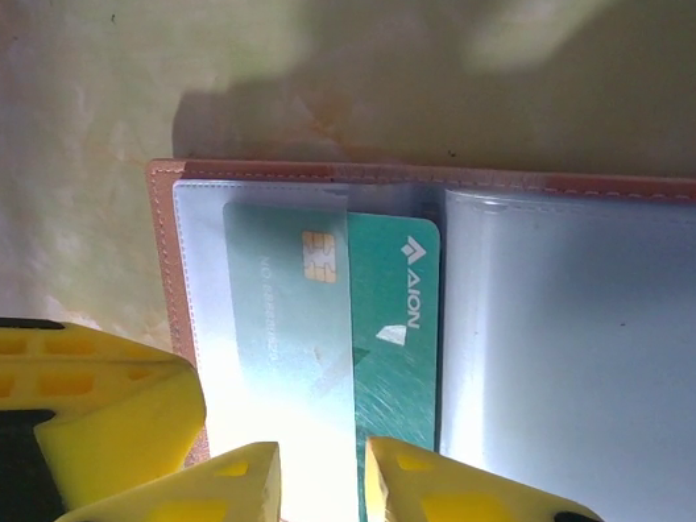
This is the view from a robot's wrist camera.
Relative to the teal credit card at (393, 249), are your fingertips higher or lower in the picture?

Lower

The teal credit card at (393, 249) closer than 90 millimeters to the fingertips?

Yes

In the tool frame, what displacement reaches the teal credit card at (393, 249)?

14 millimeters to the right; 32 millimeters up; 23 millimeters forward

